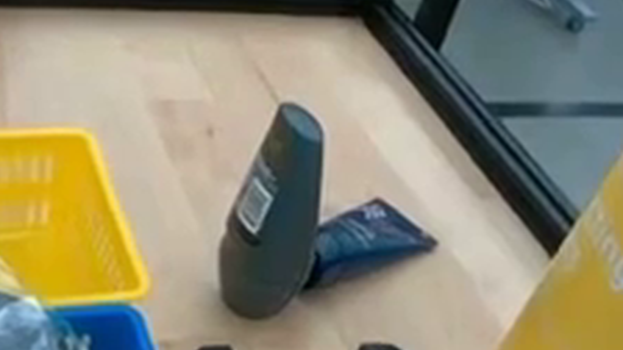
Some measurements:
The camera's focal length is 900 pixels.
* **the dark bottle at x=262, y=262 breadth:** 0.038 metres.
